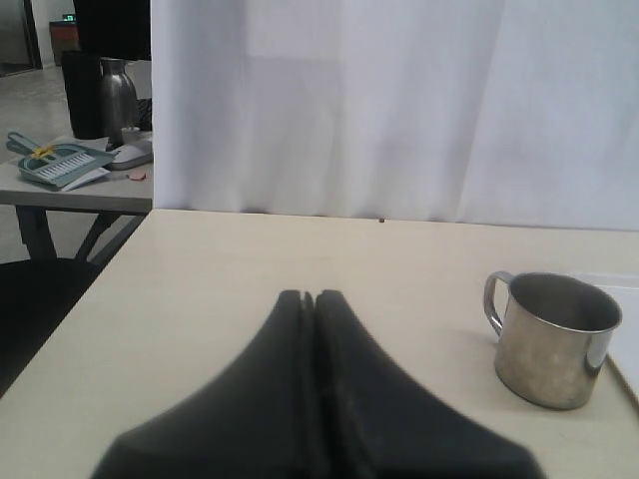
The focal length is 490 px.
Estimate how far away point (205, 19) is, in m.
0.595
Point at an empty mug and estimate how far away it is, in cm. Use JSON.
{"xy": [552, 340], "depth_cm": 36.8}
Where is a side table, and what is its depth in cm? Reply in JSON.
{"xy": [100, 199], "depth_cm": 79.1}
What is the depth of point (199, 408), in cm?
6.5
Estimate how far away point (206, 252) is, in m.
0.603
